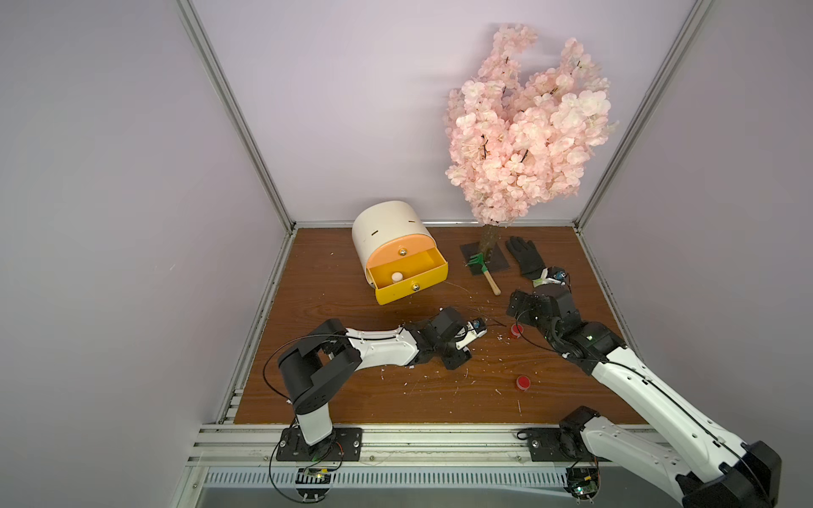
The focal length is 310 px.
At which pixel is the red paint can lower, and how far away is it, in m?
(523, 382), 0.814 m
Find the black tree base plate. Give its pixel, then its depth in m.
(496, 261), 1.105 m
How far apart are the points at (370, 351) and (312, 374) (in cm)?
9.6
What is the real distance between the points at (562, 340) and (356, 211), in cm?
66.2
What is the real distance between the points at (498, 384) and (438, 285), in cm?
32.1
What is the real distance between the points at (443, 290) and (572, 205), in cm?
61.6
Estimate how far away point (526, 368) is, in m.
0.87
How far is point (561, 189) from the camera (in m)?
0.73
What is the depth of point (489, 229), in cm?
98.1
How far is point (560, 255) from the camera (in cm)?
112.5
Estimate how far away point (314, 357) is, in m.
0.50
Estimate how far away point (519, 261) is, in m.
1.10
